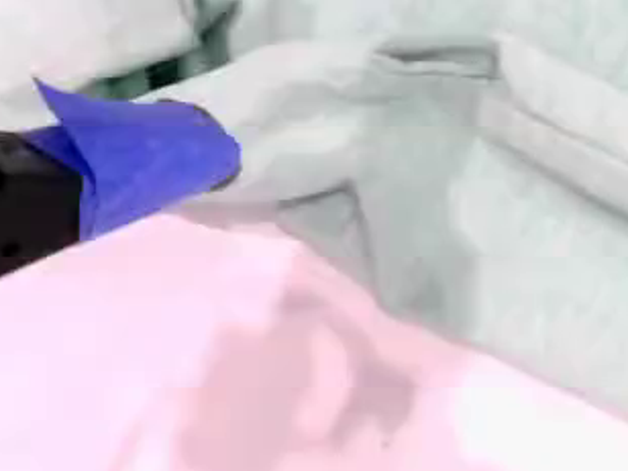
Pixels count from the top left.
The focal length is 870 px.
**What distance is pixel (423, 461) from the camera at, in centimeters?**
16.0 centimeters

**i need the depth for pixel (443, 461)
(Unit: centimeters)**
15.8 centimeters

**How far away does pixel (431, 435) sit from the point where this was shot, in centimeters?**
15.9 centimeters

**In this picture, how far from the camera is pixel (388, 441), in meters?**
0.164 meters

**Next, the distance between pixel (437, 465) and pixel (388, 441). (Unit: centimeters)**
1.0 centimeters

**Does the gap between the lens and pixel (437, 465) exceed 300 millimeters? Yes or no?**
no

